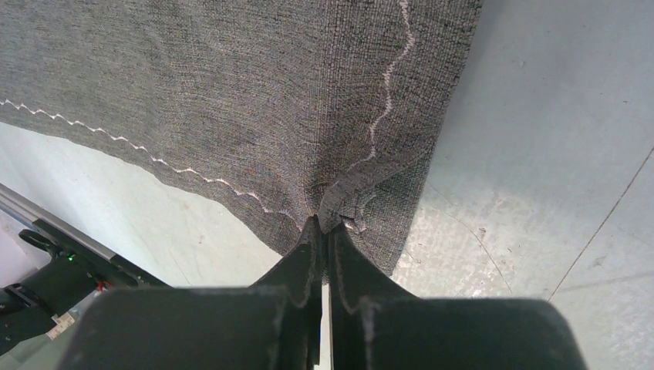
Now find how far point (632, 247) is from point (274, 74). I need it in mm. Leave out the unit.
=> 145
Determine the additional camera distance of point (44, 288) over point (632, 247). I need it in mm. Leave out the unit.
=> 279
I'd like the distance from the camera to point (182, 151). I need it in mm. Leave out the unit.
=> 196
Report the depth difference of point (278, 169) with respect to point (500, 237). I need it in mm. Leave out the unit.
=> 38
